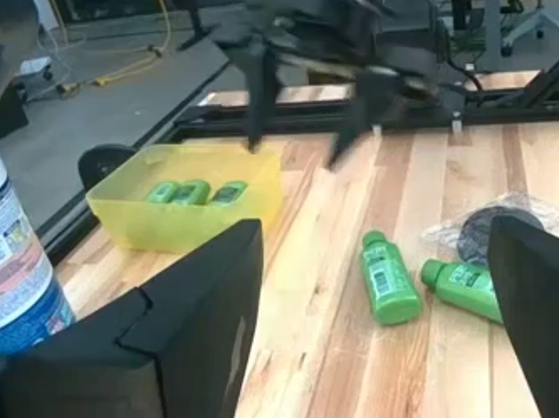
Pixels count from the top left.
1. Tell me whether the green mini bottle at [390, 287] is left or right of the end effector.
right
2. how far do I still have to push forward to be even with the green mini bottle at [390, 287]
275 mm
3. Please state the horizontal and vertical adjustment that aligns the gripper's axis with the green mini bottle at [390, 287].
35 mm to the right, 206 mm down
